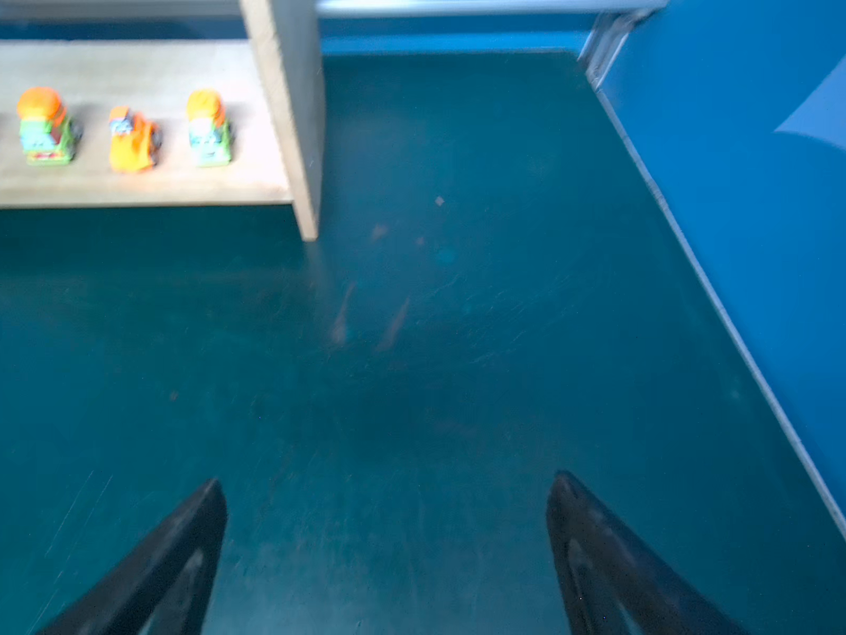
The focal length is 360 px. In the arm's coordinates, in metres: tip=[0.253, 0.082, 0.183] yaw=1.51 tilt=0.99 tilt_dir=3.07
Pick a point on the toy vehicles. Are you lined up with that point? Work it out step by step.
Toy vehicles: at (46, 129)
Where the gripper would land if lowered straight down: (373, 504)
Offset right in the picture ≈ -0.261 m
Offset up in the picture ≈ 0.246 m
Picture right, in the arm's axes = (cos(yaw), sin(yaw)) = (cos(1.51), sin(1.51)) = (0.061, 0.998)
Picture up, in the arm's axes = (-sin(yaw), cos(yaw)) = (-0.998, 0.061)
Move = offset right · picture right + offset up · picture up = -0.261 · (0.061, 0.998) + 0.246 · (-0.998, 0.061) = (-0.261, -0.245) m
Goal = tip + move = (0.253, 0.082) + (-0.261, -0.245) = (-0.008, -0.163) m
Distance to move = √((-0.261)² + (-0.245)²) = 0.358 m
Lined up (within 0.02 m)? 0.358 ≥ 0.02, so no
